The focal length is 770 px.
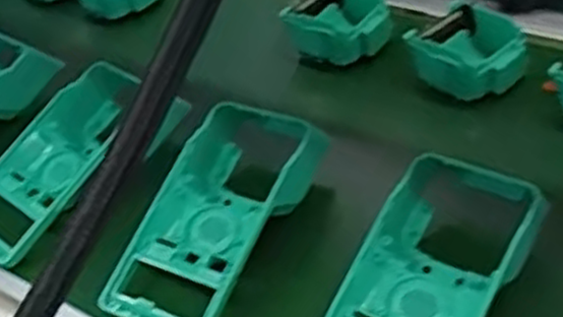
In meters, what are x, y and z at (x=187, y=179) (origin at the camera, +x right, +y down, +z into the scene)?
(-0.065, 0.015, 0.534)

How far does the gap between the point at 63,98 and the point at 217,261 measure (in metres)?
0.208

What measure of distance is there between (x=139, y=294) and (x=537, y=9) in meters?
0.435

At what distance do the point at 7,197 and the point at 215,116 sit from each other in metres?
0.170

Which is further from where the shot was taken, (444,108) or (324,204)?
(444,108)

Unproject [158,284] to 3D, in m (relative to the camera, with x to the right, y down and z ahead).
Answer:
(-0.082, 0.084, 0.505)

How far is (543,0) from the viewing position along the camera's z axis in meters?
0.685

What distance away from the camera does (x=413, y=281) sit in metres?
0.455

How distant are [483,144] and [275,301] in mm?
205

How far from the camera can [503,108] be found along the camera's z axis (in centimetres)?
60.9

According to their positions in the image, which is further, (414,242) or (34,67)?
(34,67)

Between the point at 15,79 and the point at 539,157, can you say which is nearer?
the point at 539,157

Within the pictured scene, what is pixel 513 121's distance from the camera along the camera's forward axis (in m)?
0.599

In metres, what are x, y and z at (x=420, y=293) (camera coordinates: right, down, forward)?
(0.081, 0.079, 0.450)

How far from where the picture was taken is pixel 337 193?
1.867 ft

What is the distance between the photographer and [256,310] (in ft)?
1.629

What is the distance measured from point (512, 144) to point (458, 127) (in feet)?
0.146

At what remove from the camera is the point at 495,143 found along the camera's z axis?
0.585 metres

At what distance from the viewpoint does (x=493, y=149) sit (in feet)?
1.898

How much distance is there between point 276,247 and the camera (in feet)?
1.758

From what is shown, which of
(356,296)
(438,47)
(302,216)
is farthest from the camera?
(438,47)

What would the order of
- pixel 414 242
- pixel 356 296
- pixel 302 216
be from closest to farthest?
pixel 356 296
pixel 414 242
pixel 302 216

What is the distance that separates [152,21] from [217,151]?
274 millimetres
